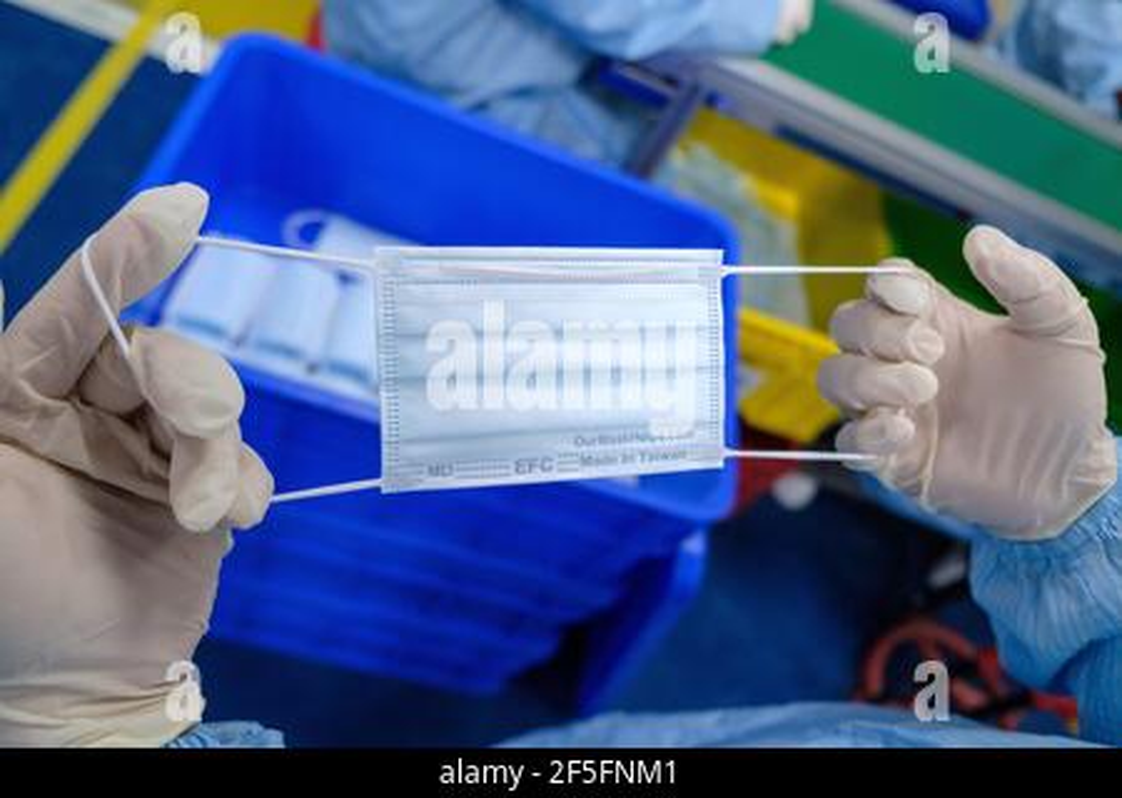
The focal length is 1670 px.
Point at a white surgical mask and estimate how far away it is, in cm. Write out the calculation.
Position in the image: (539, 365)
Edges: (120, 342), (853, 455)
Size in the image = √((853 - 120)² + (455 - 342)²) = 742 px
True size ≈ 32.3 cm
Distance from the camera = focal length · true size / size in the image = 1670 · 32.3 / 742 = 72.7 cm
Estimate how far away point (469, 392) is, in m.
0.722
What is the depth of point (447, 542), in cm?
105.5
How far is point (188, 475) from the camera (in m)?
0.662
